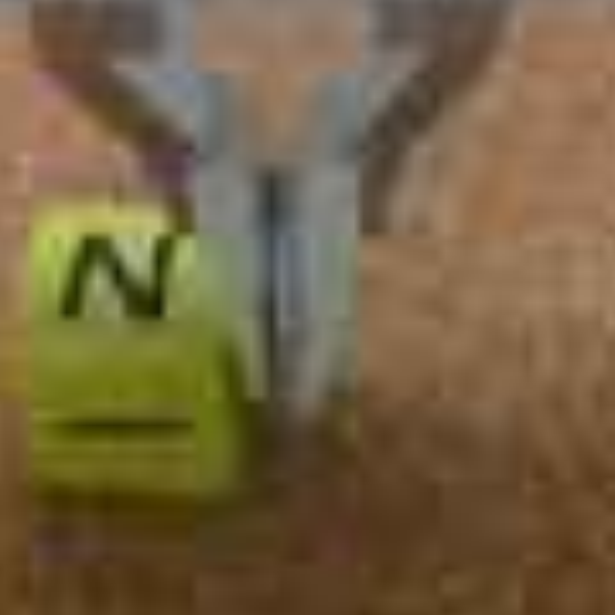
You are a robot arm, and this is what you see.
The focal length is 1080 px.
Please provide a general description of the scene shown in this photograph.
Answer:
A two-fingered gripper with grey fingertips extends downward from the top of the image, with its fingers nearly closed. To its left, a yellow block with dark markings rests on a speckled brown surface resembling cork. The image is somewhat blurry, and the lower part of the surface is in shadow.
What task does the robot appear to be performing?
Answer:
Possibly pushing or positioning a block.
Tell me if the yellow block at pixel (138, 353) is farther away than pixel (486, 343). Format: JSON
Answer:
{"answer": false}
